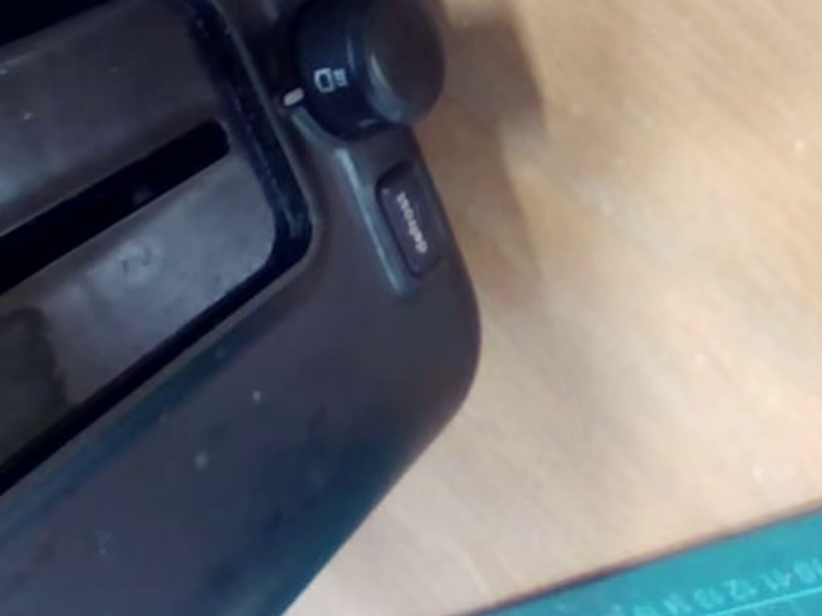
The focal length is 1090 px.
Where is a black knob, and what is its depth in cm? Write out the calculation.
Location: (371, 61)
Endpoints: (299, 76), (440, 41)
Size in pixels = sqrt((440 - 299)^2 + (76 - 41)^2) = 145 px
Actual size: about 3.7 cm
Depth = focal length * actual size / size in pixels = 1090 * 3.7 / 145 = 27.8 cm
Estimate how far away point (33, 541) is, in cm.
20.2
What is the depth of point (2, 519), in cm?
19.6
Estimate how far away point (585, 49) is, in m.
0.31
